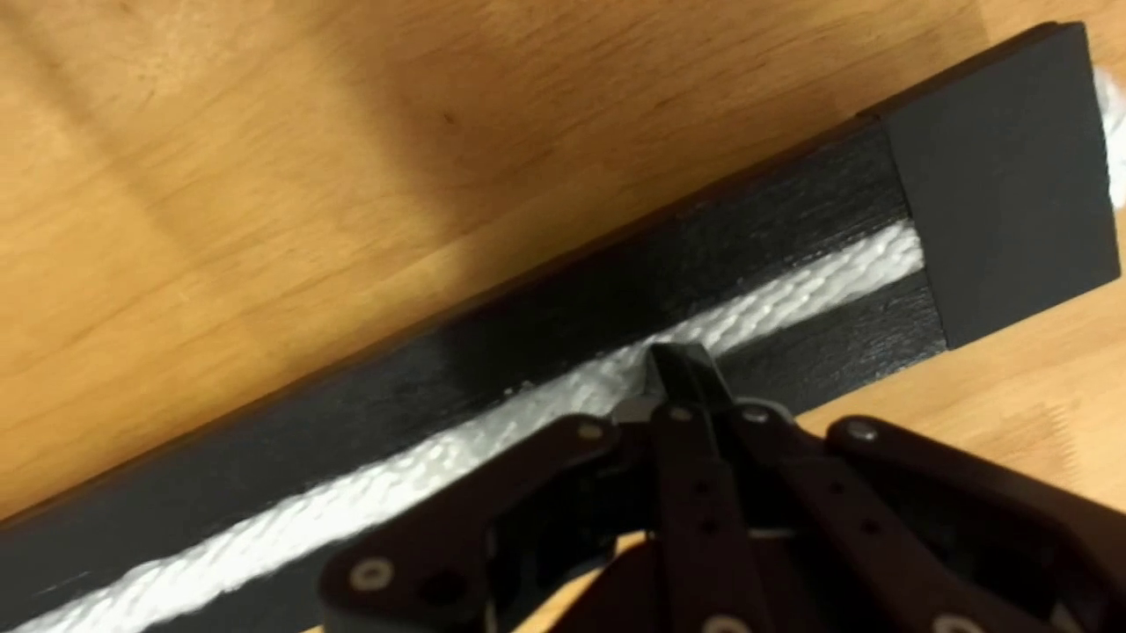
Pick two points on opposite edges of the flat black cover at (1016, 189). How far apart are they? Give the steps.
Real size ≈ 6.7 cm
Opposite edges: (976, 56), (1051, 306)
Size in the image = √((1051 − 976)² + (306 − 56)²) = 261 px
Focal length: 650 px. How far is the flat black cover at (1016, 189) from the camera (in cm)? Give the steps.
Distance from the camera = focal length × real size / size in the image = 650 × 6.7 / 261 = 16.7 cm
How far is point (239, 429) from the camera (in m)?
0.165
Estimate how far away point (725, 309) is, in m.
0.161
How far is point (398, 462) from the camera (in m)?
0.171
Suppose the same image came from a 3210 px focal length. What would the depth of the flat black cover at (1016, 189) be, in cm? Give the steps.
Distance from the camera = focal length × real size / size in the image = 3210 × 6.7 / 261 = 82.4 cm
